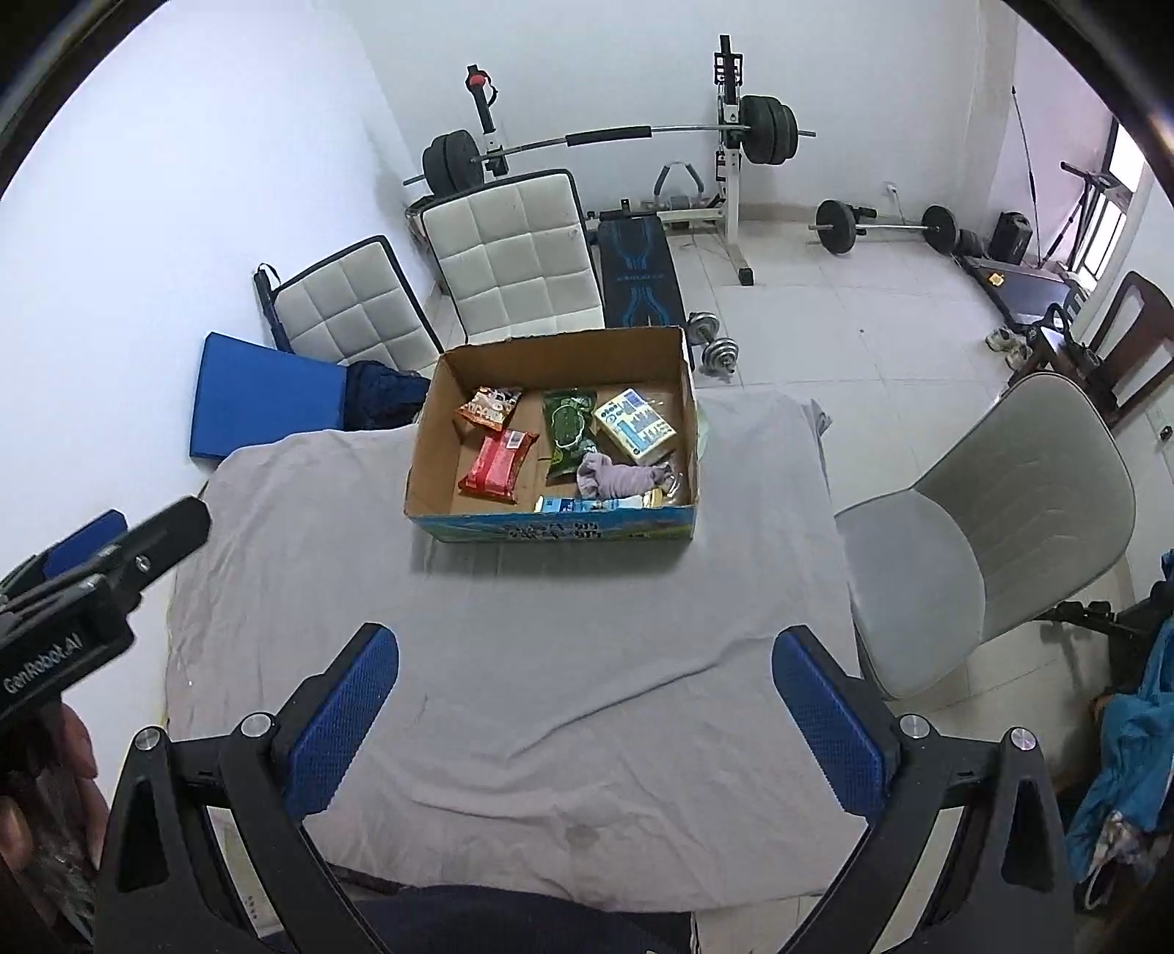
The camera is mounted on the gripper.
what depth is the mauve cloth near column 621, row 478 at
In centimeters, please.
Estimated at 52.3 cm.
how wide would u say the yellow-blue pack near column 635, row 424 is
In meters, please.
My estimate is 0.064 m.
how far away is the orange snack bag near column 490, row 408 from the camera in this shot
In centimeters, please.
Estimated at 59.4 cm.
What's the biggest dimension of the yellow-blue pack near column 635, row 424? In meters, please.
About 0.095 m, I think.
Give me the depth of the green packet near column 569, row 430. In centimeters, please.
Estimated at 57.6 cm.
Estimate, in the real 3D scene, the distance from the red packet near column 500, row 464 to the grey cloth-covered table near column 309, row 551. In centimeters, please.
Around 33.3 cm, point to point.
